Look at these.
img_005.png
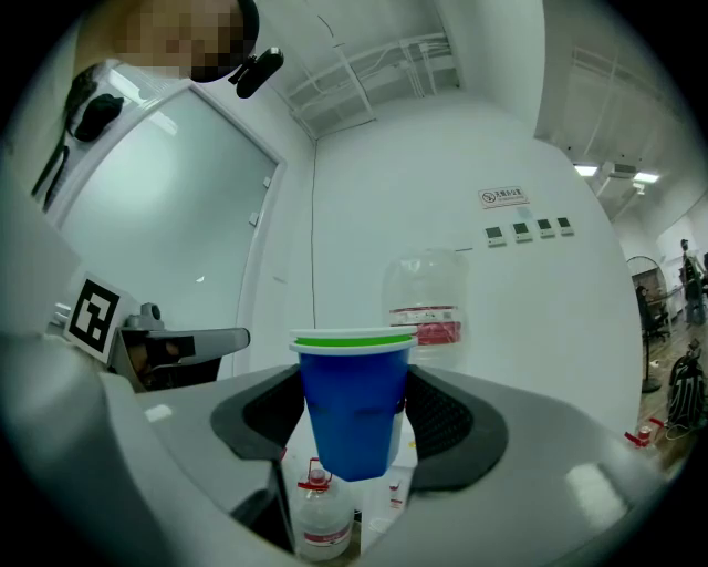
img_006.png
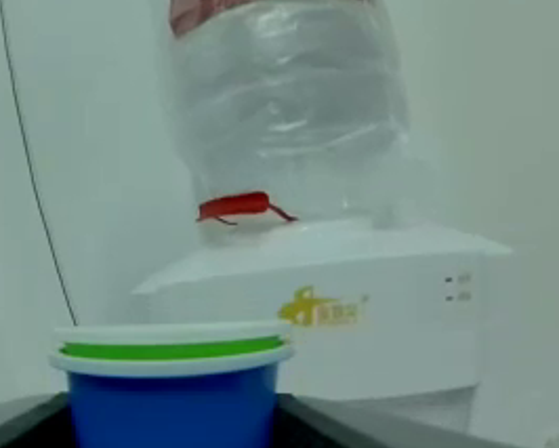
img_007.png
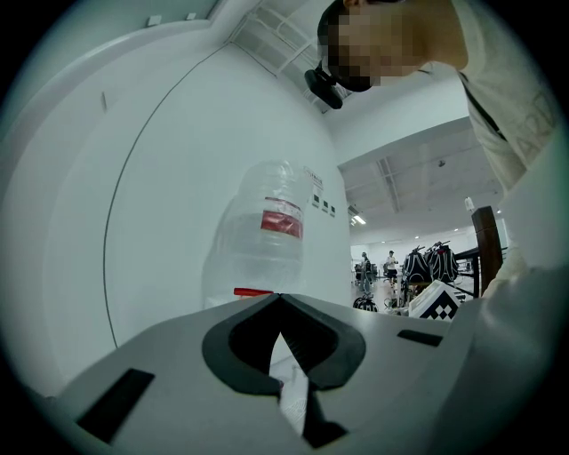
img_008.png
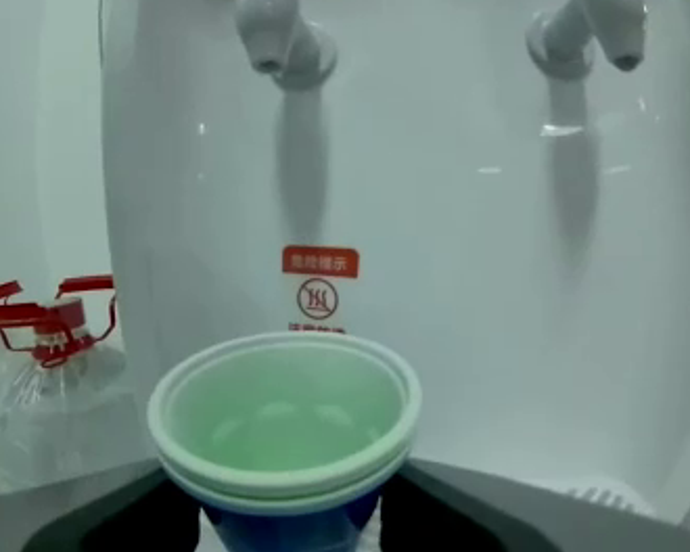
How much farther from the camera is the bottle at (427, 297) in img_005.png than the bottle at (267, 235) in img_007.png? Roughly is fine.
2 inches
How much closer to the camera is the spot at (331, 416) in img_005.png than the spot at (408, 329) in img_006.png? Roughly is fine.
6 inches
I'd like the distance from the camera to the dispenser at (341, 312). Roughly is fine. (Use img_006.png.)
9 inches
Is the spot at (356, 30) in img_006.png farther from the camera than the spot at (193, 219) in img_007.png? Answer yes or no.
no
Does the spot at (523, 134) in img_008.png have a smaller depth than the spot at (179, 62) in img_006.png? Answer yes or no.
yes
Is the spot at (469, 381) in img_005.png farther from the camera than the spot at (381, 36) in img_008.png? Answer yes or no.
no
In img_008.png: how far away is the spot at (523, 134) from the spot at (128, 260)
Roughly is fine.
8 inches
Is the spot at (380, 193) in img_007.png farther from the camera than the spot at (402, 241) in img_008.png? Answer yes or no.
yes
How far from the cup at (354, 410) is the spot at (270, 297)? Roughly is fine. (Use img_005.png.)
38 inches
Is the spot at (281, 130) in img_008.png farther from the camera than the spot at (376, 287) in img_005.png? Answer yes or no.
no
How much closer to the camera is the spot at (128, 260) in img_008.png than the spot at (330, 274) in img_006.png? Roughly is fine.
3 inches
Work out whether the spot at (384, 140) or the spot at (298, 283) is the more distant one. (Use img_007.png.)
the spot at (384, 140)
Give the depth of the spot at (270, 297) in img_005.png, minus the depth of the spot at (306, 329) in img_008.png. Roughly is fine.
31 inches
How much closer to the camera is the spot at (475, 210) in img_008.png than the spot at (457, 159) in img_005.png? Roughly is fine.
25 inches
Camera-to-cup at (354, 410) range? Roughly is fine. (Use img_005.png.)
3 inches
